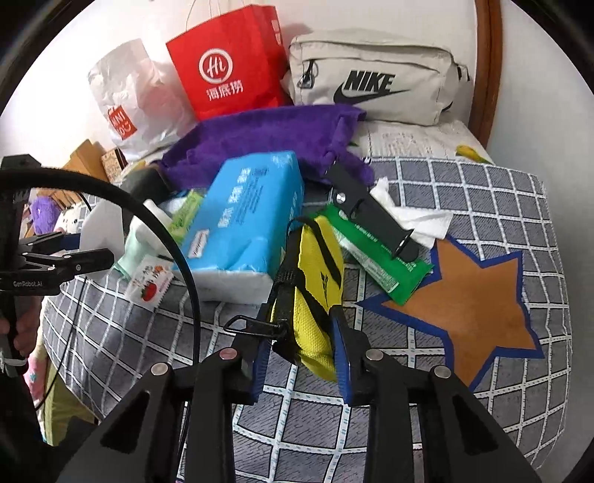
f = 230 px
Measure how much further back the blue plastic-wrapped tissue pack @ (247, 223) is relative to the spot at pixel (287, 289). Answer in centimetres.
7.2
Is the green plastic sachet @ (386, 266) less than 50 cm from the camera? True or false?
True.
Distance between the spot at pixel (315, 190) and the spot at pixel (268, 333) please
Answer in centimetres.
22.0
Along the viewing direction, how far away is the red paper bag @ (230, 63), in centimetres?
32.9
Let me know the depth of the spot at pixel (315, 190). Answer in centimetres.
28.0
